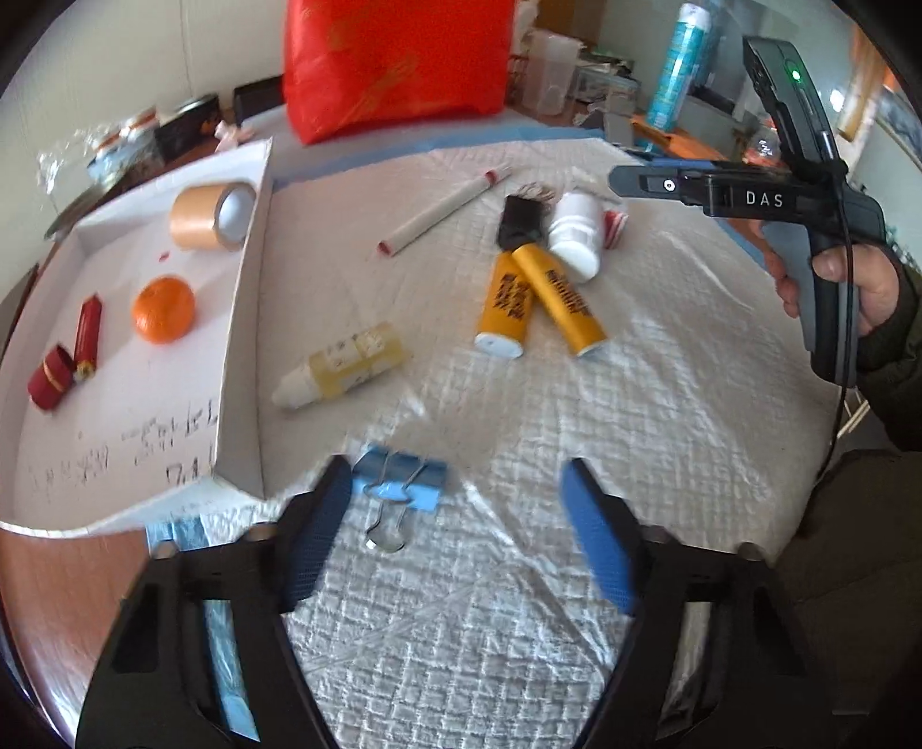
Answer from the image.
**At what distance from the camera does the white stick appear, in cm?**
I'd say 23.0 centimetres.

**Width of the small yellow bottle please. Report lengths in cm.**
Around 2.1 centimetres, I'd say.

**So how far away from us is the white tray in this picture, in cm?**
Approximately 15.2 centimetres.

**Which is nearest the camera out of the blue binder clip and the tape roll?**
The blue binder clip, it seems.

